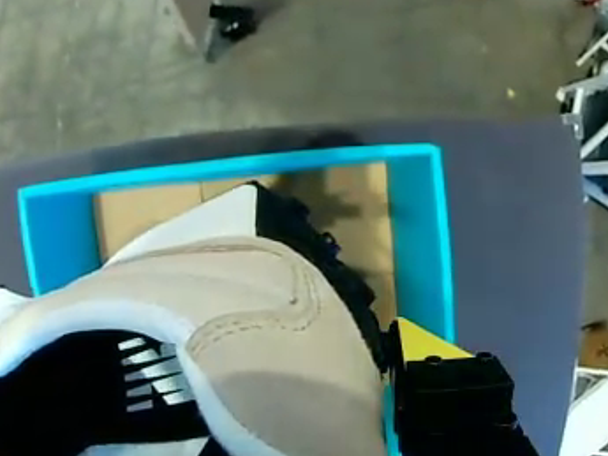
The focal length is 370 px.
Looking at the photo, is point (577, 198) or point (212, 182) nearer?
point (212, 182)

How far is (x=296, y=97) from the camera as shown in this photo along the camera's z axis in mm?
1143

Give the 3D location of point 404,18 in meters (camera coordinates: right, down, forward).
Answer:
(0.337, -0.744, 1.132)

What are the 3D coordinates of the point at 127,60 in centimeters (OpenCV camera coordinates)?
(-64.0, -54.9, 109.7)

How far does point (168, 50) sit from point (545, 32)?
4.974ft

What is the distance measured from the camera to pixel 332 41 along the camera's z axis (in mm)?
1128

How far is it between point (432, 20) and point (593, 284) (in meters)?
1.38

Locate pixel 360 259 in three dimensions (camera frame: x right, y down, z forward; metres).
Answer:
(0.065, 0.037, 0.427)

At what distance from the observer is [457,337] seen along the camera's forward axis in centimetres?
45.4

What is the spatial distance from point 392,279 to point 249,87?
2.996 ft

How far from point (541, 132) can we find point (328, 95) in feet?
2.68

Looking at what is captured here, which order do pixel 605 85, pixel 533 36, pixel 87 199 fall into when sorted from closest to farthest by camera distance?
pixel 87 199, pixel 605 85, pixel 533 36

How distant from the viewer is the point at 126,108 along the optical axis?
111.6 centimetres

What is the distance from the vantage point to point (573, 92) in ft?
3.70

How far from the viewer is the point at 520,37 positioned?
1.17 metres

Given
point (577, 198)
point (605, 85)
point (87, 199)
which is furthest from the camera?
point (605, 85)

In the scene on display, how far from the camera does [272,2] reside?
1101 millimetres

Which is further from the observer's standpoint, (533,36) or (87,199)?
(533,36)

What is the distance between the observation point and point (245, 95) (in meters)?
1.14

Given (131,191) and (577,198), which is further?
(577,198)

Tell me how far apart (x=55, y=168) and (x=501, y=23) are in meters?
1.52

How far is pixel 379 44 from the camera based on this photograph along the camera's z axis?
1.14 m

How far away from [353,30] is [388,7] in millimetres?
169
